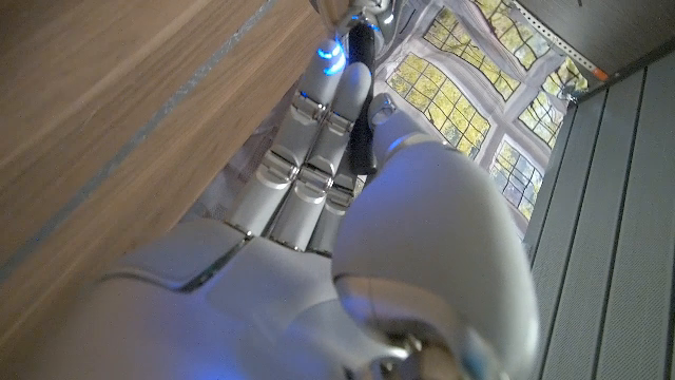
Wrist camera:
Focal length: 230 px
**Question:** How far away does the surface at column 582, row 134 sit from the point where this was shot (m)? Roughly is fine. Just the number.
**Answer:** 1.8

**Question:** Who's closer to the camera, the surface at column 154, row 160 or the surface at column 560, row 311?
**Answer:** surface at column 154, row 160

**Question:** For this image, determine the depth of the surface at column 605, row 208. (in m) Roughly is fine. Just the number.
**Answer:** 1.3

